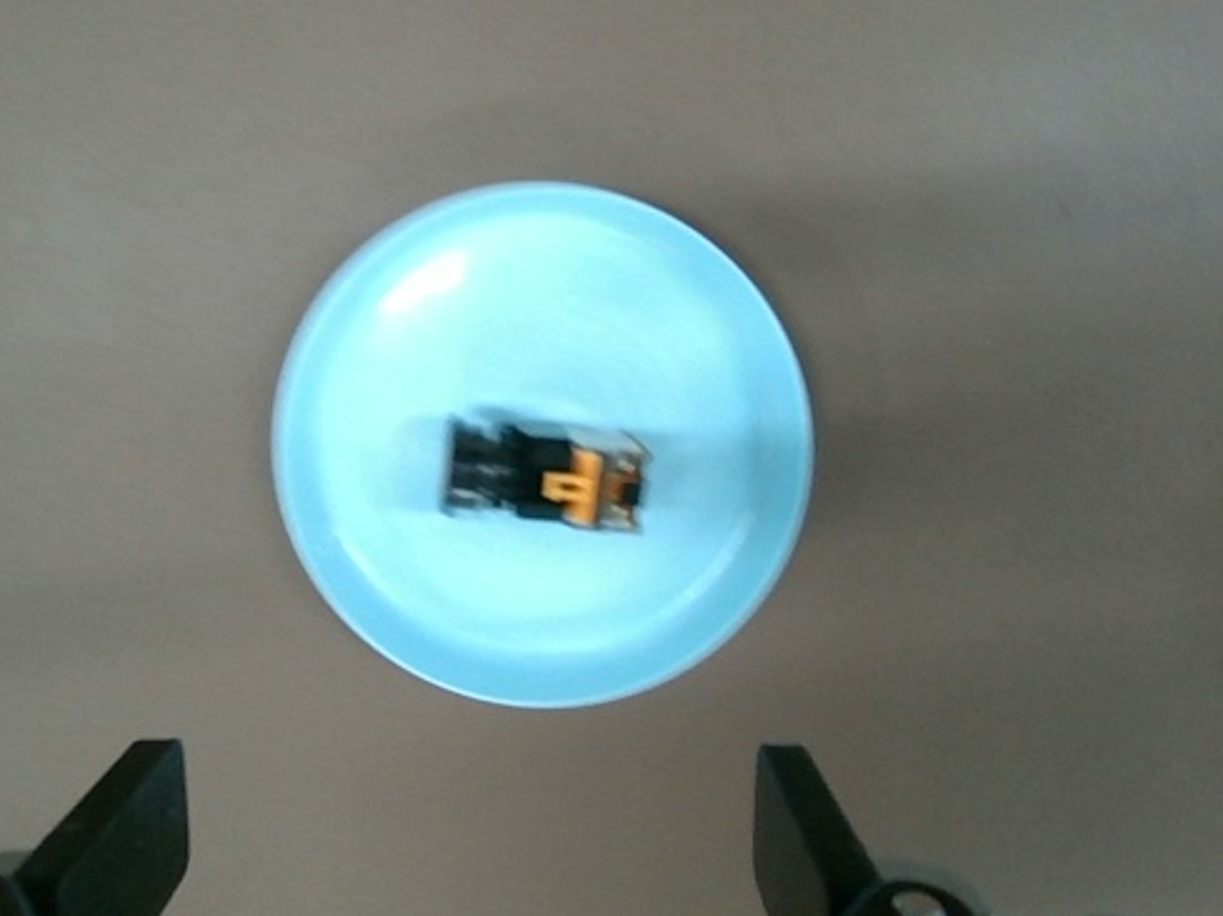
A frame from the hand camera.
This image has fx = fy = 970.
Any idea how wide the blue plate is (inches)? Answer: 7.4 inches
